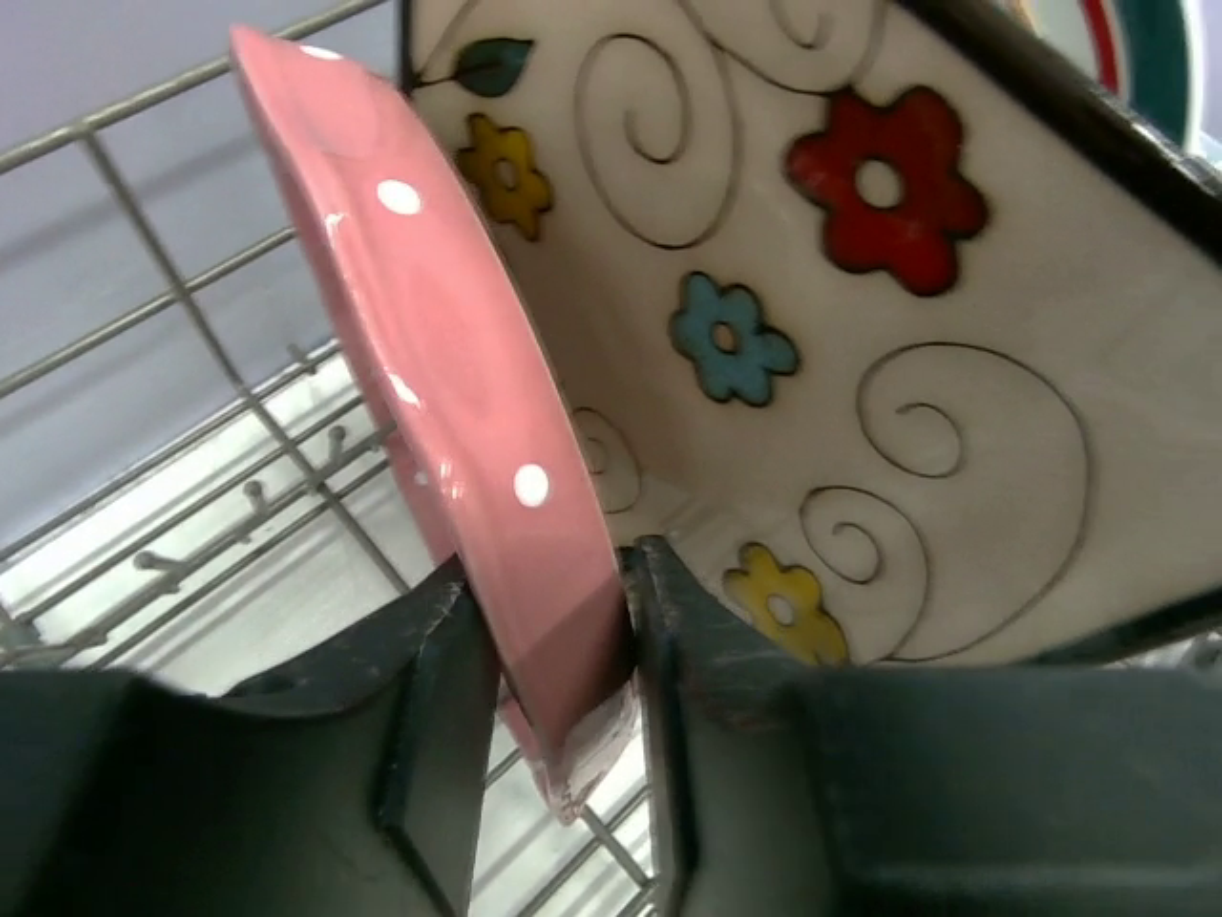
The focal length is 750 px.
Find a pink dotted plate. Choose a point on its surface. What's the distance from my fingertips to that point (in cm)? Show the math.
Where the fingertips would meet: at (569, 550), depth ~ 14.9 cm
Pink dotted plate: at (440, 344), depth ~ 11.7 cm
Ahead = object depth - fingertip depth = 11.7 - 14.9 = -3.2 cm
Right of the fingertips ~ -1.9 cm
Down from the fingertips ~ -3.6 cm
Distance = sqrt(ahead**2 + right**2 + down**2) = sqrt((-3.2)**2 + (-1.9)**2 + (-3.6)**2) = 5.2 cm
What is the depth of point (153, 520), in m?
0.291
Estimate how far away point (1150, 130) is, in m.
0.094
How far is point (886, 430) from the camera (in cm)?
16.0
